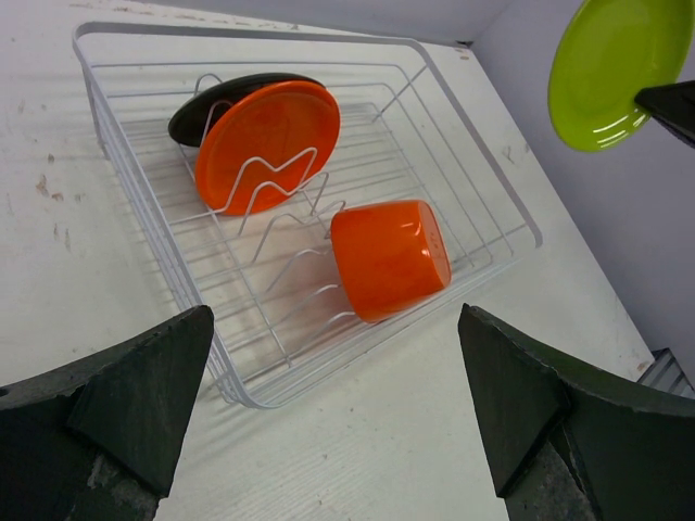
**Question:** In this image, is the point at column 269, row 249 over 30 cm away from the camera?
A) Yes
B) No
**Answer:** A

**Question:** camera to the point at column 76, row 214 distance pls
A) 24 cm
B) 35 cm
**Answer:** B

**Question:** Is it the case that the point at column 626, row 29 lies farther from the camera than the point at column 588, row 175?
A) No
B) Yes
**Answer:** A

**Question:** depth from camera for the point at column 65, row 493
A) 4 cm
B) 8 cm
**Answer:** B

